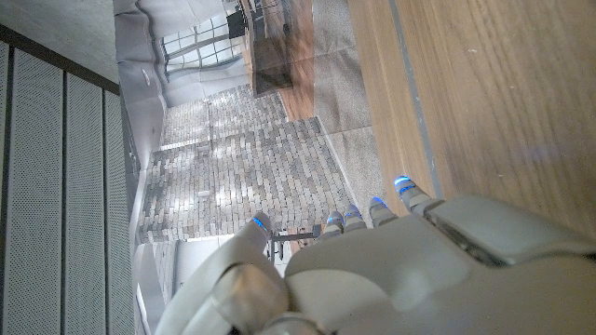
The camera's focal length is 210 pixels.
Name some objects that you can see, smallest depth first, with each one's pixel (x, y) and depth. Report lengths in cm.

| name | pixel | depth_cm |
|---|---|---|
| grey perforated panel | [85, 286] | 114.2 |
| grey perforated panel | [120, 292] | 130.1 |

